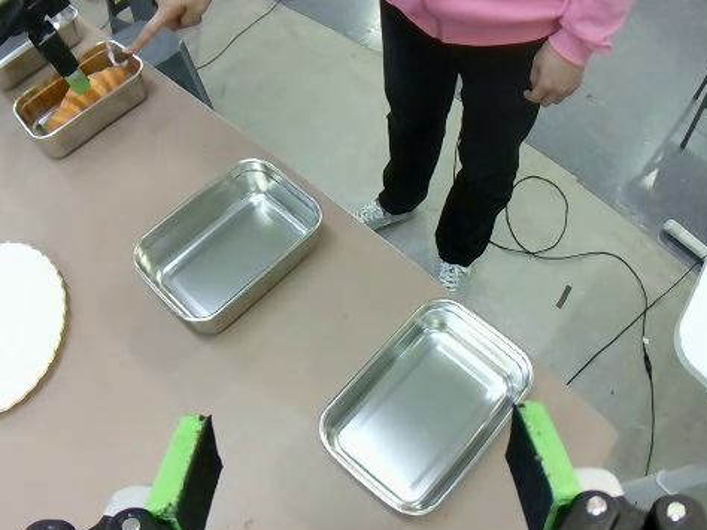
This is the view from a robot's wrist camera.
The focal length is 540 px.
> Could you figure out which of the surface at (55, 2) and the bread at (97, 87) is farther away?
bread at (97, 87)
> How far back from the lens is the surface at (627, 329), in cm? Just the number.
145.9
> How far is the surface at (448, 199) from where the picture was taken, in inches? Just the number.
52.5
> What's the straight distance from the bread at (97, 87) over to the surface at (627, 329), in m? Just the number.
1.478
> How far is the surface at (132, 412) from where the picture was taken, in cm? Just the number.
49.7
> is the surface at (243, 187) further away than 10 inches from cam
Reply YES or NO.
YES
